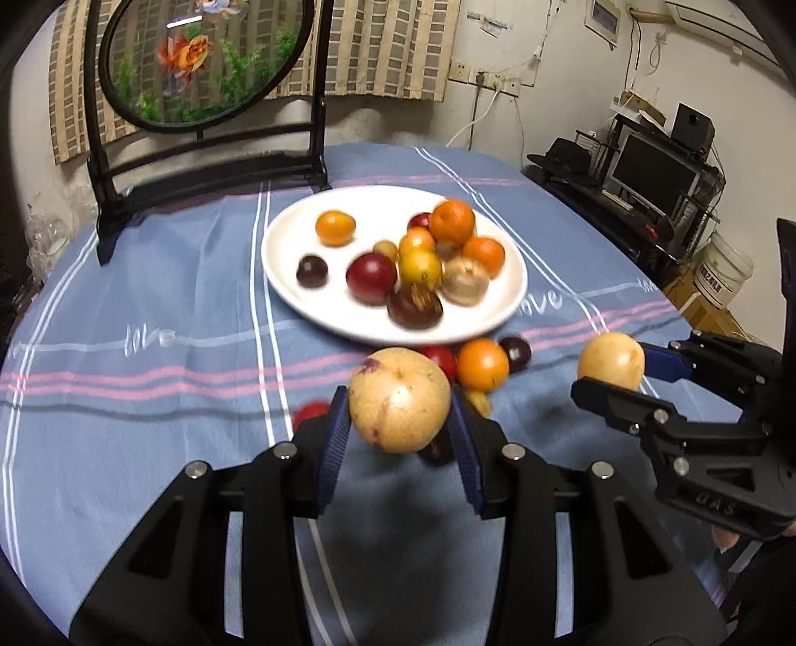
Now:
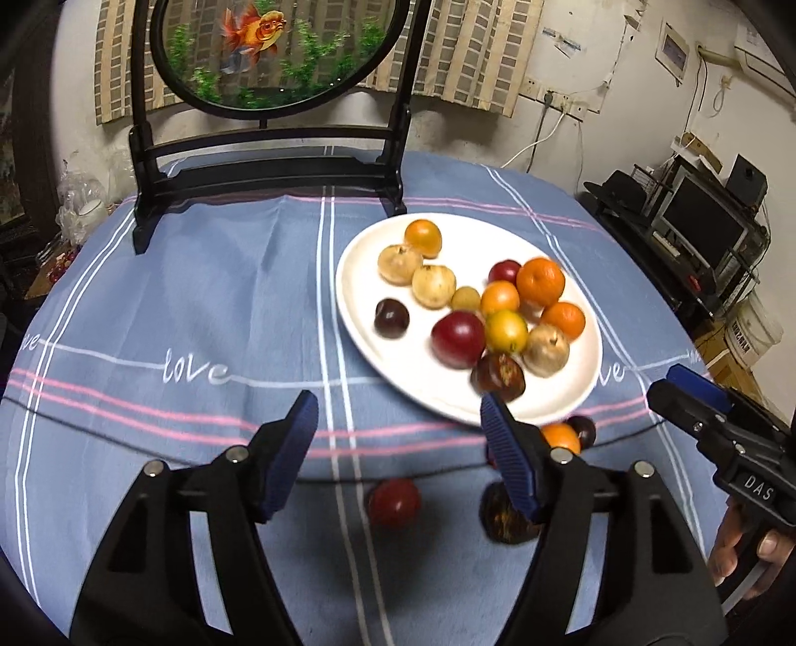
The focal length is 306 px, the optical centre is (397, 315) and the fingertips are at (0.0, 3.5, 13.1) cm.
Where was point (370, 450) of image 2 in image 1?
[295, 381]
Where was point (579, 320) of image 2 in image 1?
[498, 251]
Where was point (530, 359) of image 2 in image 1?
[448, 290]
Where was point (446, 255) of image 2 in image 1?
[363, 218]
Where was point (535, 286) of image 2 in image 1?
[443, 224]
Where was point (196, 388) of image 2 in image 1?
[149, 353]
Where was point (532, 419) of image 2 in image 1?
[445, 332]
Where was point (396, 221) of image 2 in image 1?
[318, 196]
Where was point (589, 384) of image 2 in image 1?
[513, 302]
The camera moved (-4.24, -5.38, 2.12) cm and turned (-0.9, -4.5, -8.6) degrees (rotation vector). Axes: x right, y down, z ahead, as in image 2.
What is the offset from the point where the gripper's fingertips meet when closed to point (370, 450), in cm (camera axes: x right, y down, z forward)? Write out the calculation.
In image 1: (295, 381)
Lens distortion: too large to triangulate
Depth by eye ≈ 18.2 cm
Right of the camera ≈ -1.7 cm
Down from the camera ≈ 8.7 cm
From the fingertips = (right, down, depth) - fingertips = (-1.7, 8.7, 18.2) - (0.0, 3.5, 13.1) = (-1.7, 5.2, 5.1) cm
Would the fingertips close on that exact spot? no
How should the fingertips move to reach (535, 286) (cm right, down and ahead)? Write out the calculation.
In image 1: (443, 224)
Lens distortion: small
With the camera's turn undone = (443, 224) rotated by (0.9, 4.5, 8.6) degrees = (482, 227)
Parallax in y = 227 - 286 = -59 px
Pixels from centre = 227 - 315 = -88 px
Depth = (focal length · move down - pixels from centre · move ahead) / parallax = (306 · (-5.38) - (-88) · 2.12) / (-59) = (-1646.28 - (-186.56)) / (-59) = -1459.72 / (-59) = 24.7 cm
Right of the camera ≈ 12.0 cm
Down from the camera ≈ -2.5 cm
From the fingertips = (right, down, depth) - fingertips = (12.0, -2.5, 24.7) - (0.0, 3.5, 13.1) = (12.0, -6.0, 11.6) cm
Would the fingertips close on that exact spot? no
